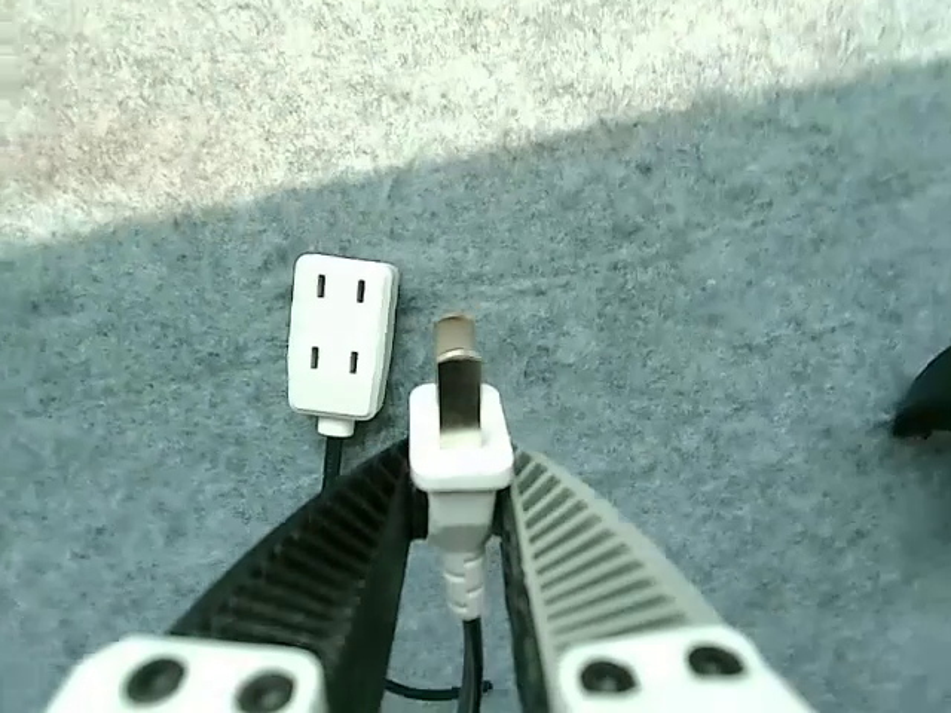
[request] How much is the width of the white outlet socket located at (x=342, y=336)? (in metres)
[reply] About 0.031m across.
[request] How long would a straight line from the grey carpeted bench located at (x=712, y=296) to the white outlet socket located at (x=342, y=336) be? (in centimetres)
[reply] roughly 12.7cm
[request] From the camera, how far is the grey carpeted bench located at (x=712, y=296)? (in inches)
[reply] Maybe 9.2in.
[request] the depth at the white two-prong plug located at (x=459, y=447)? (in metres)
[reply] About 0.114m from the camera.
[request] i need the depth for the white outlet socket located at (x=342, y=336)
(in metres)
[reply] Looks like 0.205m.
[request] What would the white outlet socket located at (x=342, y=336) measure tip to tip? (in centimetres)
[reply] Around 5.9cm, longest side.
